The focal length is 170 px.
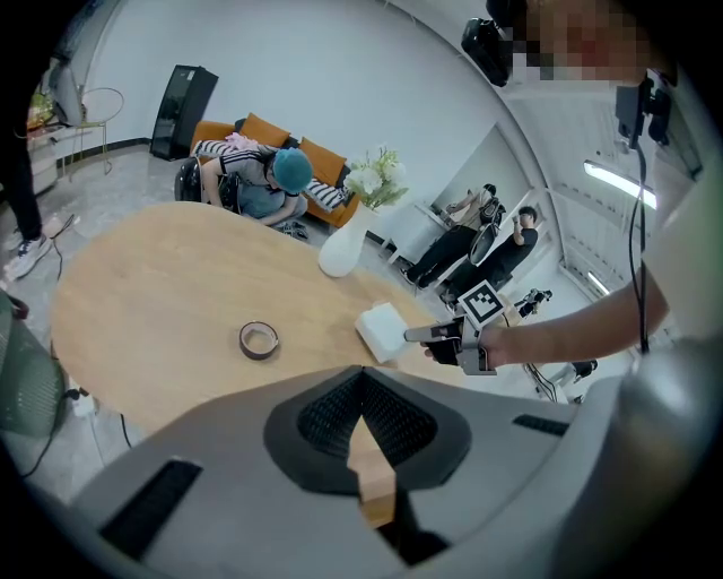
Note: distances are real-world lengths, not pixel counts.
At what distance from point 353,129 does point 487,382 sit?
3082 millimetres

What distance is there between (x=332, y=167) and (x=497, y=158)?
2.416 metres

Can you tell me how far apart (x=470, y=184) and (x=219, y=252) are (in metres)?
2.923

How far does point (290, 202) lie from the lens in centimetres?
95.8

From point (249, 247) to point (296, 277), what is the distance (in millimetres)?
137

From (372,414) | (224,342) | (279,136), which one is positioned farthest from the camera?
(279,136)

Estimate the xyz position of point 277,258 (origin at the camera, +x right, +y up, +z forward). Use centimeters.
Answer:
(-20.0, 6.8, 38.6)

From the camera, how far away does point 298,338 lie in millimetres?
281

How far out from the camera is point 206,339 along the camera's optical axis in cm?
18.7

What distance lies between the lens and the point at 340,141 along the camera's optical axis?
5.069 feet

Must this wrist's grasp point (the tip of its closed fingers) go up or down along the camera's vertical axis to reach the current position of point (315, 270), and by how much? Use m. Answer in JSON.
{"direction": "up", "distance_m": 0.095}

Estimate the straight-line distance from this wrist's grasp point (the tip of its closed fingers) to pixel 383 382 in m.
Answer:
0.026

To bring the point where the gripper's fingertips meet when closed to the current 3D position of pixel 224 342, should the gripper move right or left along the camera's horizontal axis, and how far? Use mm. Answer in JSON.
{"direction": "left", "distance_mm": 204}

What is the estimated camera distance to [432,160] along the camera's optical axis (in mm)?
1741

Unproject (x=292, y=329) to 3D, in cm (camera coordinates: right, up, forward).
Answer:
(-12.1, -7.6, 28.5)

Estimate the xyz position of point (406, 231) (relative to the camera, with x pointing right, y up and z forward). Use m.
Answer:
(0.578, 0.701, 2.059)

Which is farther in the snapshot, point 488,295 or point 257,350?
point 488,295

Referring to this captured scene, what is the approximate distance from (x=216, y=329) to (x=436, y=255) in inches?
76.78

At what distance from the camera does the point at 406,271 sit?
215.8 cm

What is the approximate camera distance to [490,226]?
1439mm

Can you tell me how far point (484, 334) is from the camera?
0.244 metres

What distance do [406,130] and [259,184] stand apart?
70.29 inches

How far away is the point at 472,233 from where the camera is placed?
1.548 metres

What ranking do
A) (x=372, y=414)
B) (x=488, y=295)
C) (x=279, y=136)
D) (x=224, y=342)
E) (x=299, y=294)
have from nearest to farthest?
(x=372, y=414) → (x=224, y=342) → (x=488, y=295) → (x=299, y=294) → (x=279, y=136)

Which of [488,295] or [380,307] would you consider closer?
[488,295]

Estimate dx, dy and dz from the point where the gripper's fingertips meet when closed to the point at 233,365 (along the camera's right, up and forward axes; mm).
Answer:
(-182, -55, 80)

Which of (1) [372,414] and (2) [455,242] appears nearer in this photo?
(1) [372,414]
